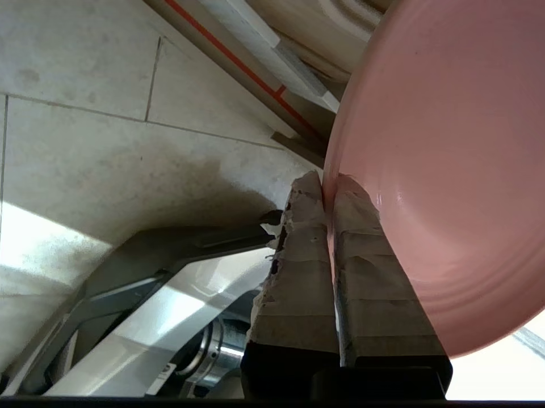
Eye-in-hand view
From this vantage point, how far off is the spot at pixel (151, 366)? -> The spot at pixel (151, 366) sits about 0.488 meters away.
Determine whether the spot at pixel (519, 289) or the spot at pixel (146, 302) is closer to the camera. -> The spot at pixel (519, 289) is in front.
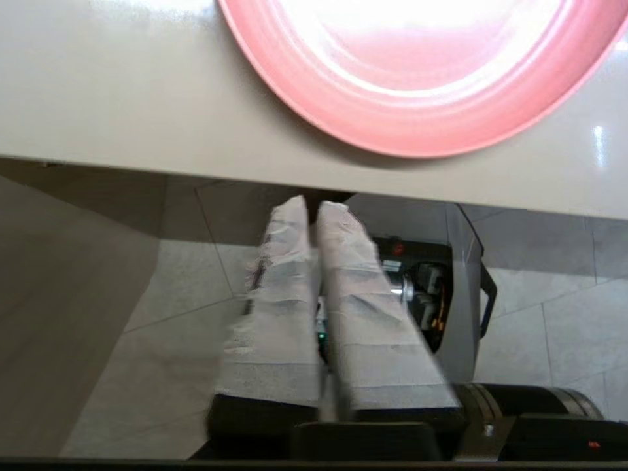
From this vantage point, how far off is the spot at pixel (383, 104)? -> The spot at pixel (383, 104) sits about 0.213 meters away.
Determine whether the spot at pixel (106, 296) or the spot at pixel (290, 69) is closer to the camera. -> The spot at pixel (290, 69) is in front.
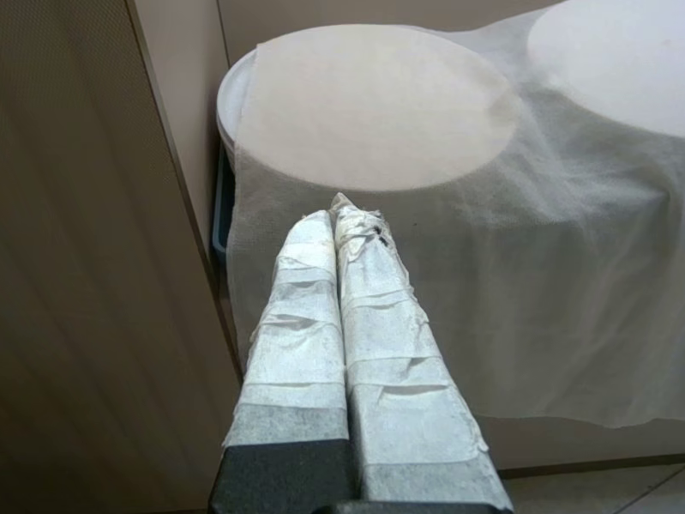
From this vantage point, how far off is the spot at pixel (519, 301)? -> The spot at pixel (519, 301) sits about 0.417 meters away.
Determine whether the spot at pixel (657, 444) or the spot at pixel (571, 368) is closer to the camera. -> The spot at pixel (571, 368) is in front.
